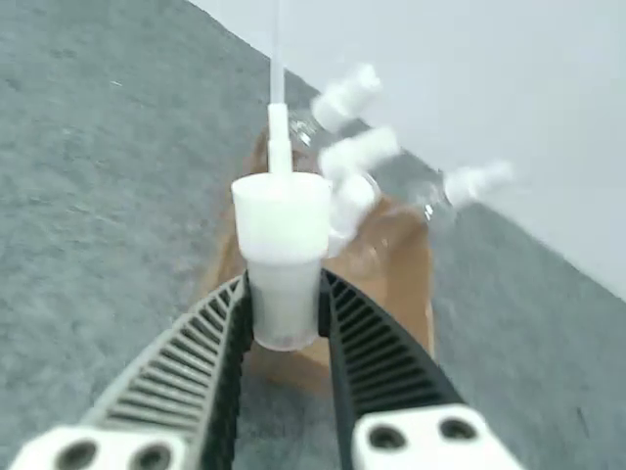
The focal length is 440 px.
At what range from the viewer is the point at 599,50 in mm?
386

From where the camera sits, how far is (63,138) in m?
0.269

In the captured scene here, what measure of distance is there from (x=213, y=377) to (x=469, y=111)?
0.449 metres

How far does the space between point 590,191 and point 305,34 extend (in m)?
0.348

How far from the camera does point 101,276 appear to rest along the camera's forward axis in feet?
0.794

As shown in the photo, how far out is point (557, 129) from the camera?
0.448 meters

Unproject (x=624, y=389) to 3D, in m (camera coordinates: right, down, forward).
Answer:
(0.301, 0.143, 0.427)

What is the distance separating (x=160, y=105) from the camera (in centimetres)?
31.3

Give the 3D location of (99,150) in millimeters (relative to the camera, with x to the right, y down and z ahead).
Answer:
(-133, -56, 276)

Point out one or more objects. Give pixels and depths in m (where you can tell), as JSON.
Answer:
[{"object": "cardboard box", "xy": [402, 254], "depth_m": 0.353}, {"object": "capped bottles", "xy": [357, 153]}]

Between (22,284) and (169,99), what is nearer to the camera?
(22,284)

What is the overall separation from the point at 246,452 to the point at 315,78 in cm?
39.0

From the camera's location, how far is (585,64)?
39.8 centimetres

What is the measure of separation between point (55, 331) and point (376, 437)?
7.89 inches

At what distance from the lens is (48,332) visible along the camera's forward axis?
0.219 m

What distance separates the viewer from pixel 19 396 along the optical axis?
0.201 meters

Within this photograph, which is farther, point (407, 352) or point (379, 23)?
point (379, 23)

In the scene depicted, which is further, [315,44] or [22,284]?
[315,44]
